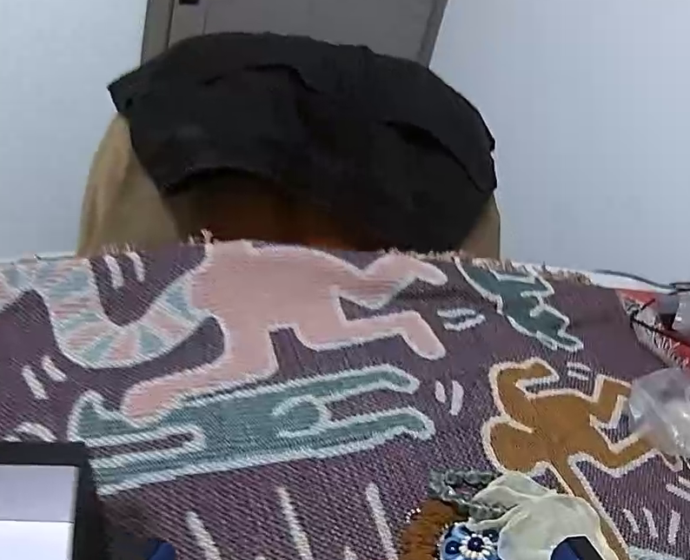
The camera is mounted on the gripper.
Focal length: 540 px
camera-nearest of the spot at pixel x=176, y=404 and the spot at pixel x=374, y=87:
spot at pixel x=176, y=404
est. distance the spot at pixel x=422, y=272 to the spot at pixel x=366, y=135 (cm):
24.3
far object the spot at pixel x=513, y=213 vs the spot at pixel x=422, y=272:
spot at pixel x=513, y=213
